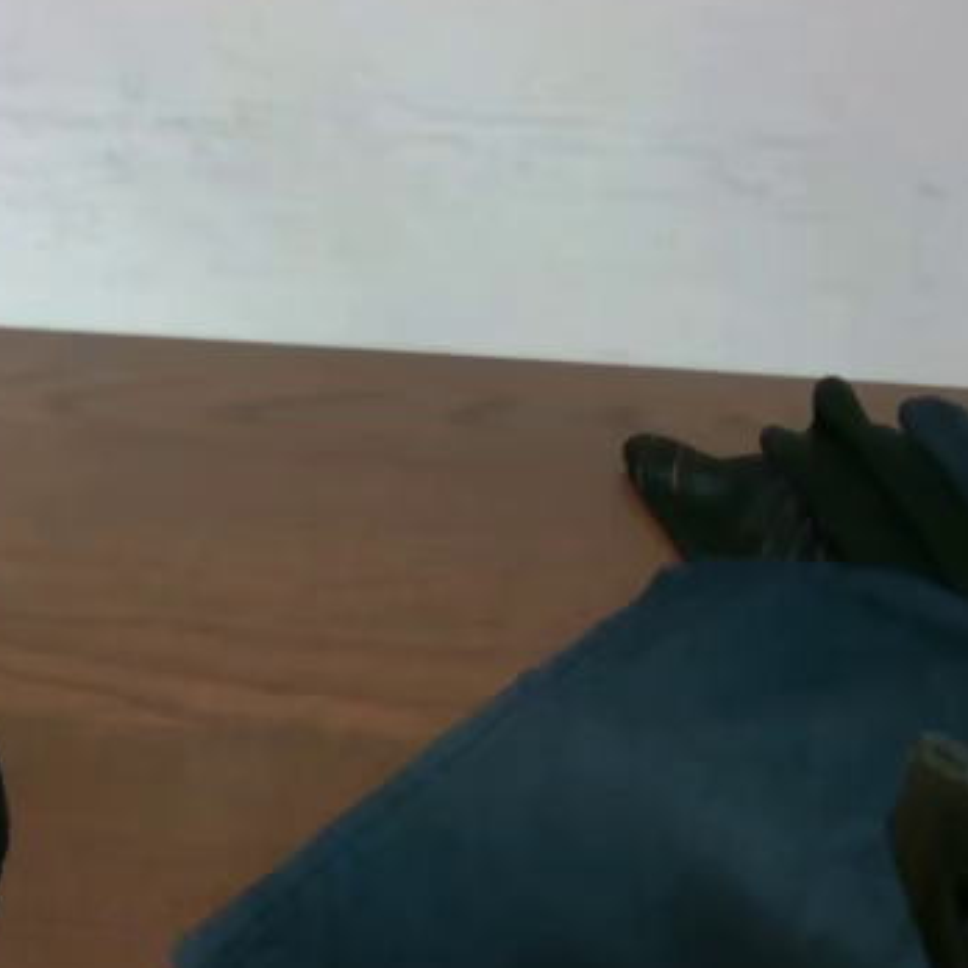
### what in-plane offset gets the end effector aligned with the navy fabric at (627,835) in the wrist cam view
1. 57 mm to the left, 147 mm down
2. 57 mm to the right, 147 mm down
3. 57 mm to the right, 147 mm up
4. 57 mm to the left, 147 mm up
2

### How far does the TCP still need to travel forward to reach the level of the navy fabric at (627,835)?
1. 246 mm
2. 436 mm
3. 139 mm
3

